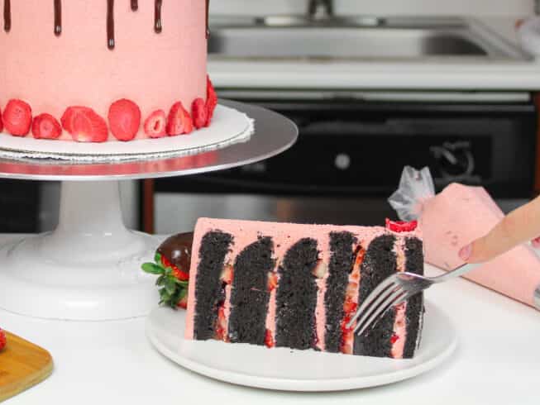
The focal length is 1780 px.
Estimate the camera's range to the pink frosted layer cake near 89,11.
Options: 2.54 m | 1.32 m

1.32 m

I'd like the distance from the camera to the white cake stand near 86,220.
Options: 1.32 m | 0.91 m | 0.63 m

1.32 m

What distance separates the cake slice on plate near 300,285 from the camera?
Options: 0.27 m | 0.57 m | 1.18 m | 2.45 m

1.18 m

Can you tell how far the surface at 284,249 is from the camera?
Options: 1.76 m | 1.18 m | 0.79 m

1.18 m

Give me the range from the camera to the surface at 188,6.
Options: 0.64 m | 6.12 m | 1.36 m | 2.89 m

1.36 m

